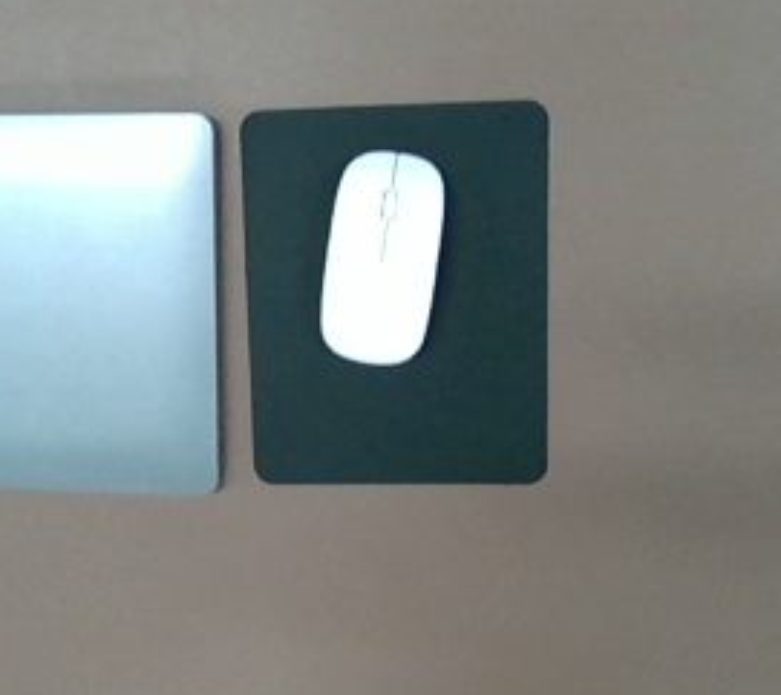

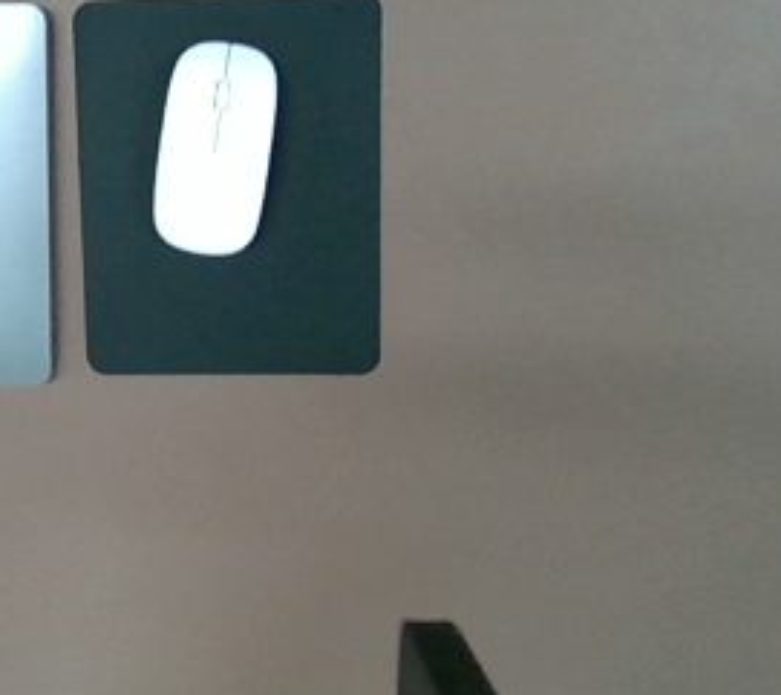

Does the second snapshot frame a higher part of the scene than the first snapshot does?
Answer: No.
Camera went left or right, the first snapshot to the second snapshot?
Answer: Right.
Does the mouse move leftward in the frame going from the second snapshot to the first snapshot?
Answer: No.
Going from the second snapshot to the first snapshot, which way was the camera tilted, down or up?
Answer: Up.
